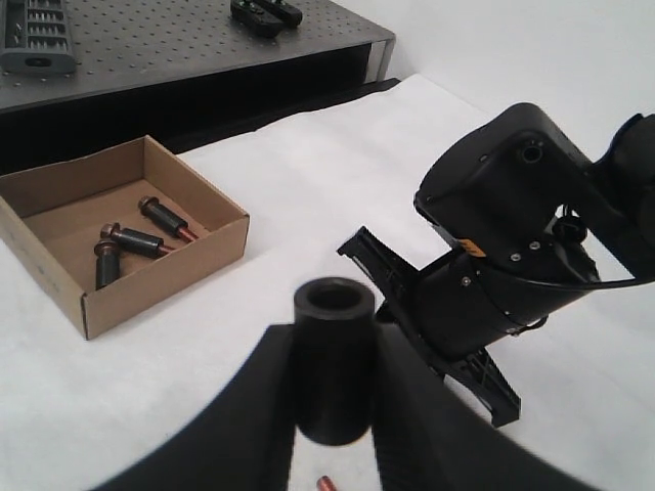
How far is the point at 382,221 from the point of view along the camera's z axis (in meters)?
0.553

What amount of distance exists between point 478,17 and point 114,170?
1.910 ft

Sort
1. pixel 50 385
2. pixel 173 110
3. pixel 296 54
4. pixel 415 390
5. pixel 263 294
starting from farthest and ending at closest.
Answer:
pixel 296 54, pixel 173 110, pixel 263 294, pixel 50 385, pixel 415 390

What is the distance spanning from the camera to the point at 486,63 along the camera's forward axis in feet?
2.601

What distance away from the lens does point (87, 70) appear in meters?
0.555

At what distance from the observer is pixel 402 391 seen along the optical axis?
0.086 m

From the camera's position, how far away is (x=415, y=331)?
300 mm

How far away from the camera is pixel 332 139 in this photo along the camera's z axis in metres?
0.666

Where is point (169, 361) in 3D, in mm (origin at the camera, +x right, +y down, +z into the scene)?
(-116, 101, 372)

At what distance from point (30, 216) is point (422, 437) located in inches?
18.40

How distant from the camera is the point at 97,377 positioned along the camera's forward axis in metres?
0.351

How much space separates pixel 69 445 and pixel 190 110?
420 mm

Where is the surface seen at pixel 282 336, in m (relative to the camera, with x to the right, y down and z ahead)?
(-0.010, 0.024, 0.107)

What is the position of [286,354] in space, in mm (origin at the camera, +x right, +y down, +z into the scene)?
(-8, 26, 99)

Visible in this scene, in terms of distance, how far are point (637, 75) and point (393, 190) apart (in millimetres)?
358

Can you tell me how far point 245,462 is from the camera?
0.065 m

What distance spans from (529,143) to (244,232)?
27.5 centimetres

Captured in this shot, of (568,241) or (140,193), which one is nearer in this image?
(568,241)

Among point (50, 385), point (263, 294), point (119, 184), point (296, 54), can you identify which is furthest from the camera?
point (296, 54)

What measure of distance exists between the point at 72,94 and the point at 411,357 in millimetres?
522

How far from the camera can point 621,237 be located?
0.240 meters

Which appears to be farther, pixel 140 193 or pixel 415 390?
pixel 140 193

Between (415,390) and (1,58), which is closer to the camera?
(415,390)
